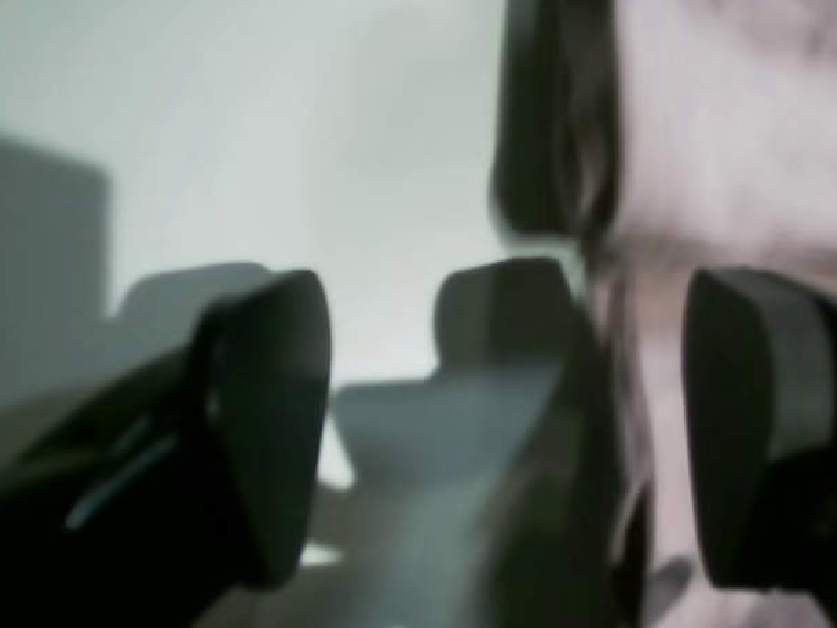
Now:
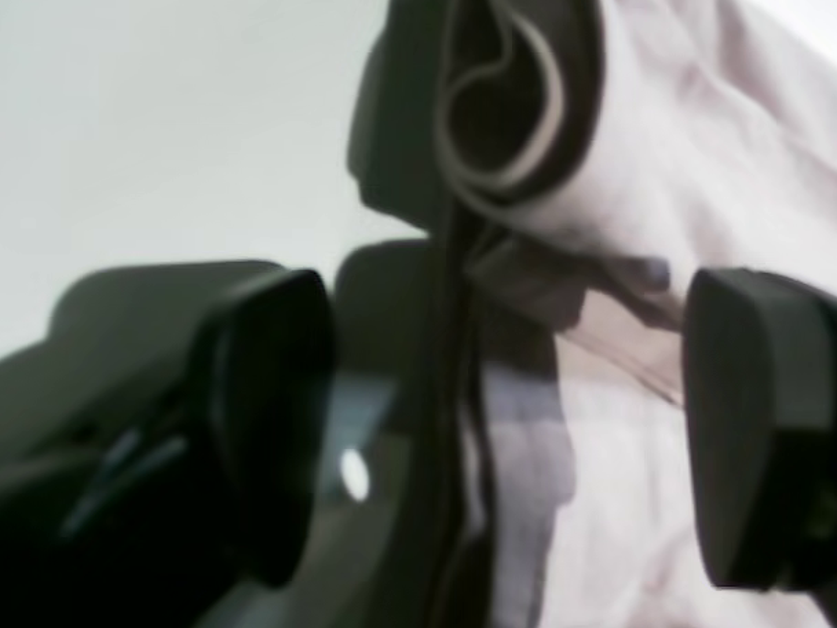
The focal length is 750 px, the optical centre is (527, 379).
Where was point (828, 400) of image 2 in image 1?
on the gripper
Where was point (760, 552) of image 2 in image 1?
on the gripper
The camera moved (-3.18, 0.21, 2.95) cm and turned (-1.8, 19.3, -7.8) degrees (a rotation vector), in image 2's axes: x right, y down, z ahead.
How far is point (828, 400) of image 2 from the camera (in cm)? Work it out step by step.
Same point in image 1: it moves with the camera, so can't triangulate
Depth ≈ 7.4 cm
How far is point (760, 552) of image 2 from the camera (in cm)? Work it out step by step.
Same point in image 1: it moves with the camera, so can't triangulate
Depth ≈ 8.2 cm
